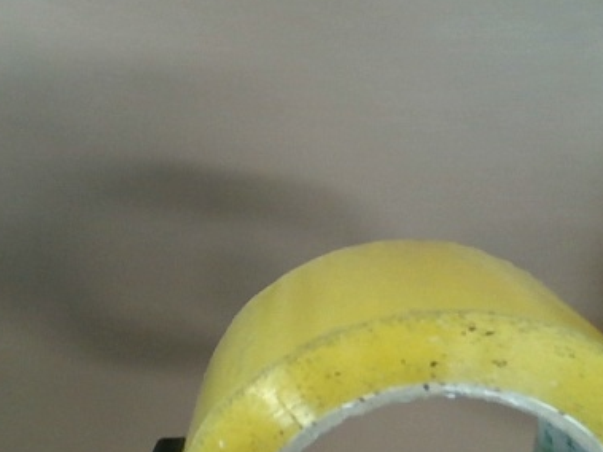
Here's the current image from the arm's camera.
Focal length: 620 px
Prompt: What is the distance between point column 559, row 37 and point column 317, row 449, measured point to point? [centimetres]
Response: The distance separating point column 559, row 37 and point column 317, row 449 is roughly 24.4 centimetres.

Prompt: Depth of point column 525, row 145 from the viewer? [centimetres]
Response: Point column 525, row 145 sits 30.1 centimetres from the camera.

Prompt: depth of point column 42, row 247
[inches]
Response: Point column 42, row 247 appears at a camera distance of 12.7 inches.

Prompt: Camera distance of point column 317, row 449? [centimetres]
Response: From the lens, point column 317, row 449 is about 34.4 centimetres away.

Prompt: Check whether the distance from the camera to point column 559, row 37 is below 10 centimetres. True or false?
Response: False

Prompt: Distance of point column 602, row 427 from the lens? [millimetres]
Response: The distance between the lens and point column 602, row 427 is 120 millimetres.

